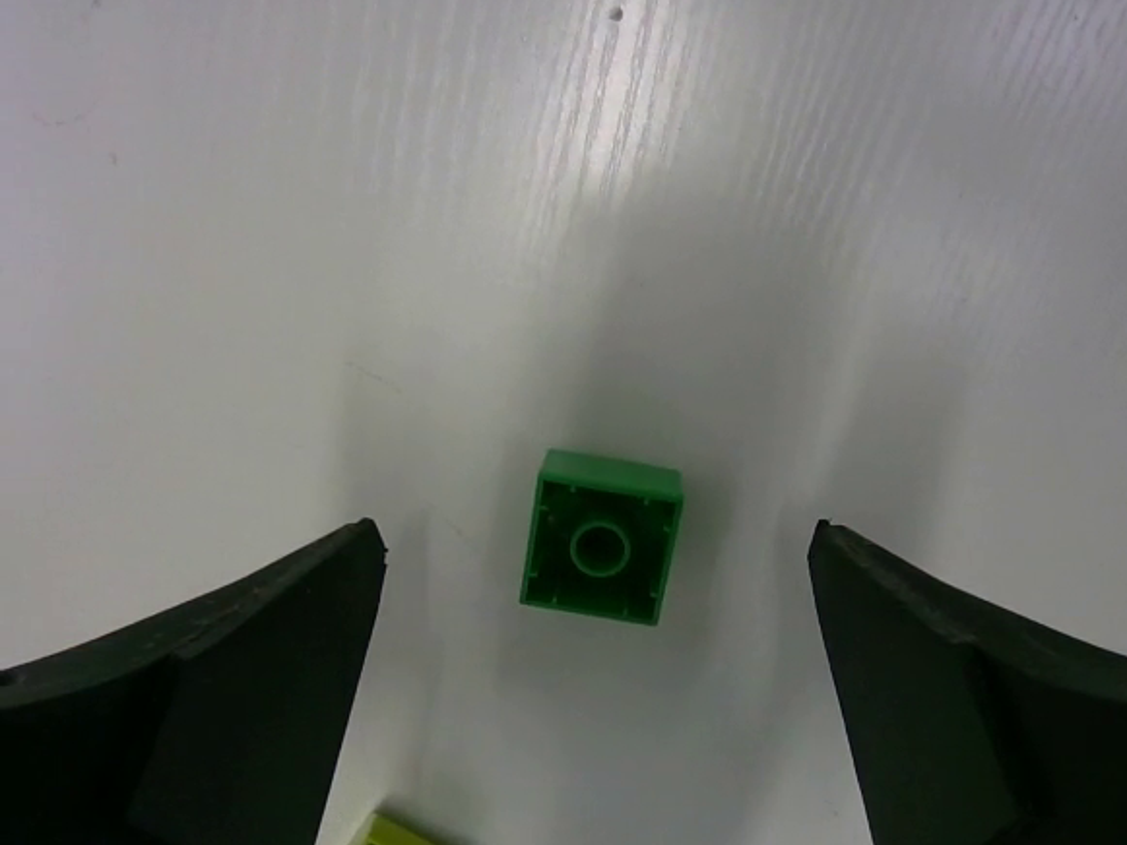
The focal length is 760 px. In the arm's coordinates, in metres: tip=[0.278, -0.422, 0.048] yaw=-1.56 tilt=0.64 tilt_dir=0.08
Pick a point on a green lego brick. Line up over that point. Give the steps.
Green lego brick: pixel (606, 518)
Going straight down, the gripper lands at: (601, 512)
Offset right in the picture ≈ 0.001 m
Offset up in the picture ≈ -0.001 m
Picture right, in the arm's axes = (cos(yaw), sin(yaw)) = (cos(-1.56), sin(-1.56)) = (0.011, -1.000)
Picture up, in the arm's axes = (-sin(yaw), cos(yaw)) = (1.000, 0.011)
Move = offset right × picture right + offset up × picture up = 0.001 × (0.011, -1.000) + (-0.001) × (1.000, 0.011) = (-0.001, -0.001) m
New position = tip + move = (0.278, -0.422) + (-0.001, -0.001) = (0.277, -0.423) m
Length of the move = √((-0.001)² + (-0.001)²) = 0.001 m
Already lined up (within 0.02 m)? 0.001 < 0.02, so yes
